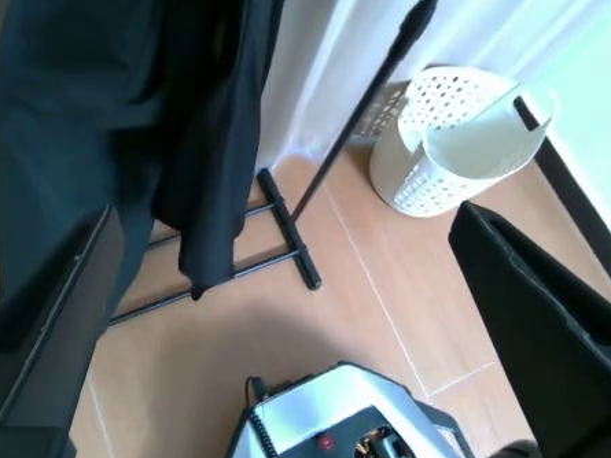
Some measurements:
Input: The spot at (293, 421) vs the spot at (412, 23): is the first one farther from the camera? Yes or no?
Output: Yes
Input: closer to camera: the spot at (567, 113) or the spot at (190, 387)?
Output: The spot at (190, 387)
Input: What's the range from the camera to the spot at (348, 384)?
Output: 0.976 metres
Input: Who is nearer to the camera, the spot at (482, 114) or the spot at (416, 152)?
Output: The spot at (416, 152)
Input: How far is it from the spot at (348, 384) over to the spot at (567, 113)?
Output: 1.195 metres
